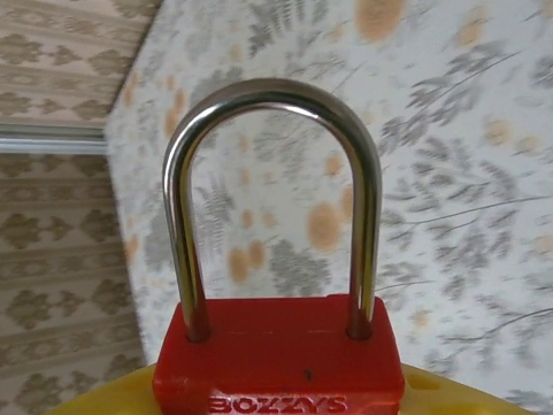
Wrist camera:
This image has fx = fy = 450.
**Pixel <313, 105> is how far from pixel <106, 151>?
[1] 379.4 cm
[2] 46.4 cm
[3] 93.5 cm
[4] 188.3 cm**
3

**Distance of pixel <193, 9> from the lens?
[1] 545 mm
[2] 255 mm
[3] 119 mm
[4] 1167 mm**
1

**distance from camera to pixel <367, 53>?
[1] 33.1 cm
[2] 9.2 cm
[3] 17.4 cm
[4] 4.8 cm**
1

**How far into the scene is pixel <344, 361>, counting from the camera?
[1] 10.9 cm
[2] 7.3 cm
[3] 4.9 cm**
2

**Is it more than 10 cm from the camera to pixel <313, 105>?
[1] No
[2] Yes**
1

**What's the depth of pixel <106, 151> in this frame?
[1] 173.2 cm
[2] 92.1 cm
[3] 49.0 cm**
2

